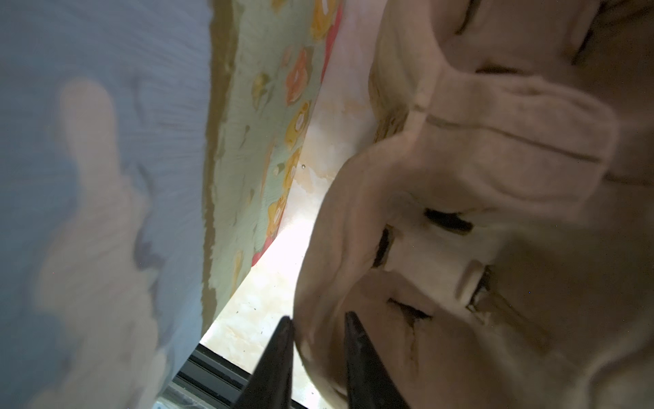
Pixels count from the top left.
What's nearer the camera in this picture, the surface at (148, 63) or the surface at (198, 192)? surface at (148, 63)
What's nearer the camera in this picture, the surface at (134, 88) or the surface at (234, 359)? surface at (134, 88)
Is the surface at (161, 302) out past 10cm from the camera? No.
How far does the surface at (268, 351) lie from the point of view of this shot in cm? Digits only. 7.3
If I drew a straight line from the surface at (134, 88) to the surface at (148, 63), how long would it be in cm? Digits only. 0.6
